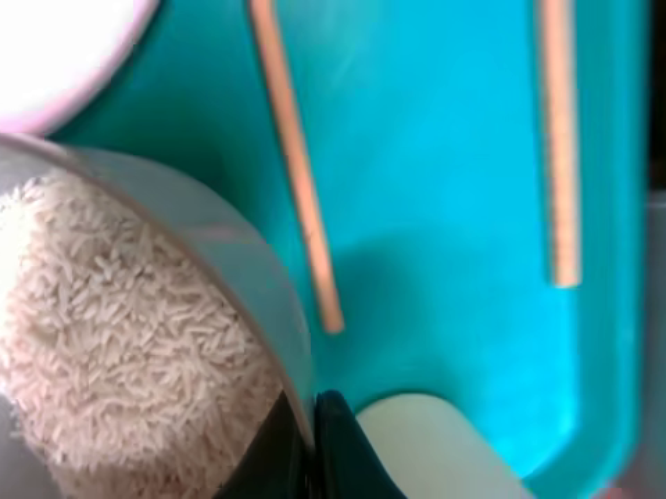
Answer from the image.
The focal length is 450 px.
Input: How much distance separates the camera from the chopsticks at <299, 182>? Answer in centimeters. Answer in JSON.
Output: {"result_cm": 14.6}
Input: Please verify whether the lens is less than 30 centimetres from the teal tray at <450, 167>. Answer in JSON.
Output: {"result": true}
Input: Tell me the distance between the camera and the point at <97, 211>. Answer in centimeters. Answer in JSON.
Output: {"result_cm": 12.0}
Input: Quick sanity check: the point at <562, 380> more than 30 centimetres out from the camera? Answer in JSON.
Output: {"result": false}
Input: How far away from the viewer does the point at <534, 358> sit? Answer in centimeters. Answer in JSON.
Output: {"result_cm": 19.0}
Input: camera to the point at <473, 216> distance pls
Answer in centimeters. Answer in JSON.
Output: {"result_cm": 16.2}
